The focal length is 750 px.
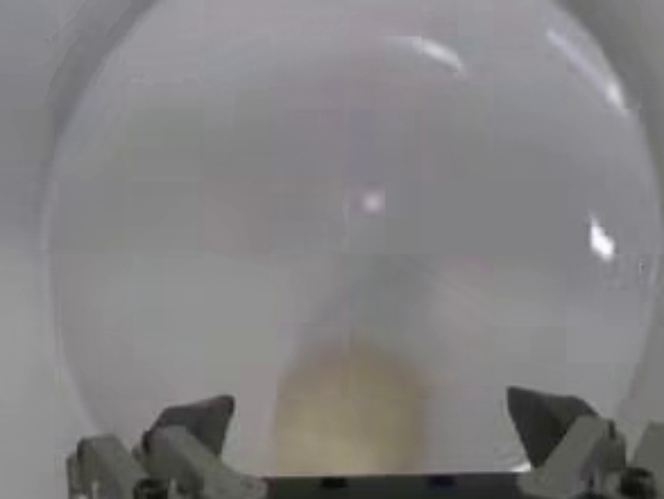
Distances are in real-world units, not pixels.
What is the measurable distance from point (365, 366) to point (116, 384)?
0.13 m

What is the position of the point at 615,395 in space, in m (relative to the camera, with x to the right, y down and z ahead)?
(0.157, 0.081, 0.408)

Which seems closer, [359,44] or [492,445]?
[359,44]

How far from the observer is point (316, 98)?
14.98 inches

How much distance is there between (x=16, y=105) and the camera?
1.205ft

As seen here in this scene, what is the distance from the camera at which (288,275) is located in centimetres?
39.3

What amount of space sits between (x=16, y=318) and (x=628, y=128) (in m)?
0.33

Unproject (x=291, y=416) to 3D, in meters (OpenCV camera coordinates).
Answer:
(-0.022, 0.089, 0.402)

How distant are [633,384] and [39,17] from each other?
37.8cm

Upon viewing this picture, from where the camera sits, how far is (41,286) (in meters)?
0.37

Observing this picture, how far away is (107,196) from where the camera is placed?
0.36 metres

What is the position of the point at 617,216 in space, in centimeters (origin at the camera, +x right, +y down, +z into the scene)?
(15.5, -1.8, 40.0)

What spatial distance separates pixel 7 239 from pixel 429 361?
0.23 m

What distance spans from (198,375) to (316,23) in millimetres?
188

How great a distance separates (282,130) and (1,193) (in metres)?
0.14

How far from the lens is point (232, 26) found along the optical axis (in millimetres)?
359

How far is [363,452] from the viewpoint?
40.9cm

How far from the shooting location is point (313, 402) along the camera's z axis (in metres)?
0.40

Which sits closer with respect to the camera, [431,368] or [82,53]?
[82,53]

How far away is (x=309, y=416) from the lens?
40.3cm

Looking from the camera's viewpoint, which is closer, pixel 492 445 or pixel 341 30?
pixel 341 30
